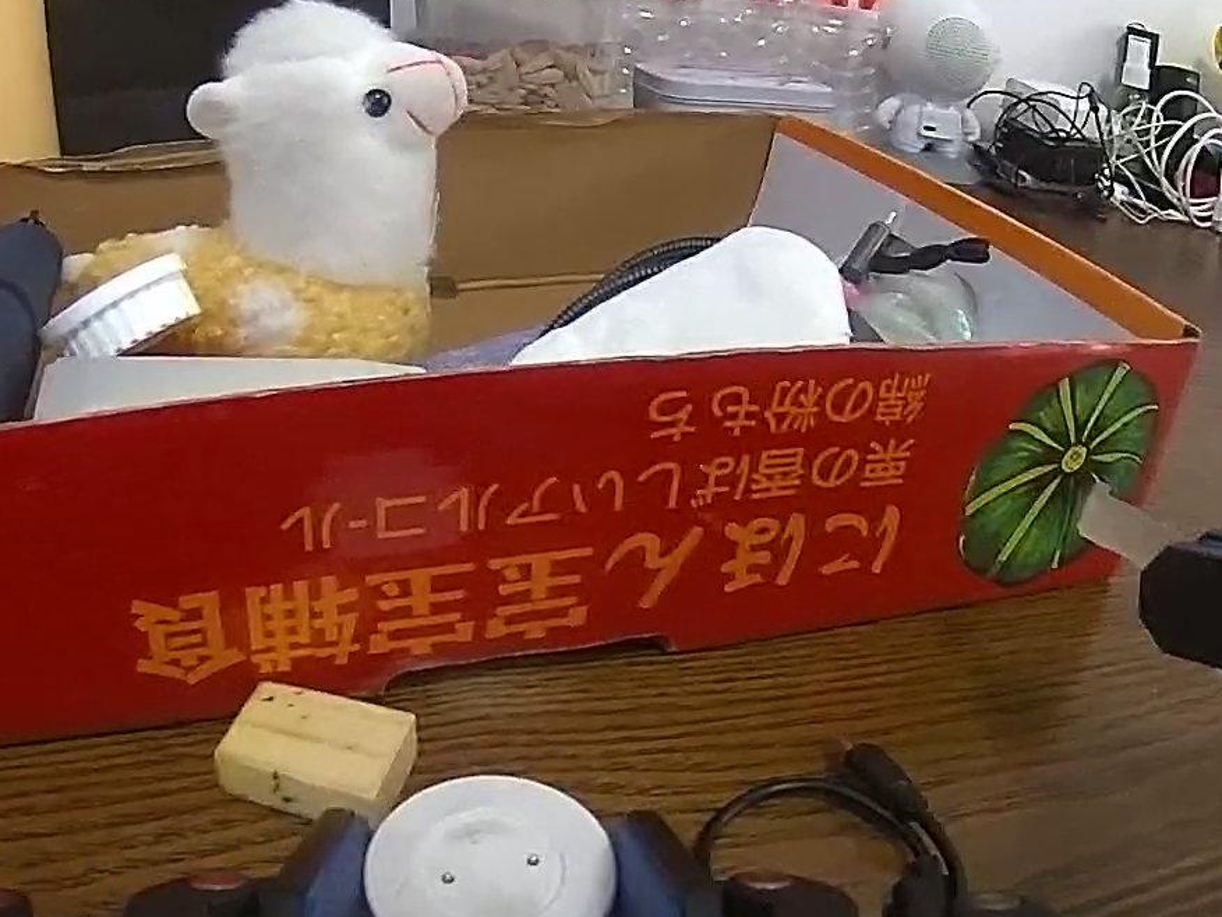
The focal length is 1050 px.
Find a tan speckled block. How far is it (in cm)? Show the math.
Position in the image: (317, 746)
Edges: (299, 819), (330, 694)
Apparent size = sqrt((330 - 299)^2 + (819 - 694)^2) = 129 px
True size ≈ 2.3 cm
Depth = focal length * true size / apparent size = 1050 * 2.3 / 129 = 18.7 cm
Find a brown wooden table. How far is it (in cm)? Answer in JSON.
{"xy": [1203, 906], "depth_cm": 15.7}
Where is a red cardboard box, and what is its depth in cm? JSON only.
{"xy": [394, 571], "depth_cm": 18.3}
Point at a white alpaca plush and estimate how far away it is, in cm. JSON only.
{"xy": [331, 187], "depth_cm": 23.8}
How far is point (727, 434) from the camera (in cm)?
18.1
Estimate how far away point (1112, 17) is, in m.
0.616
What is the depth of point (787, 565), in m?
0.205
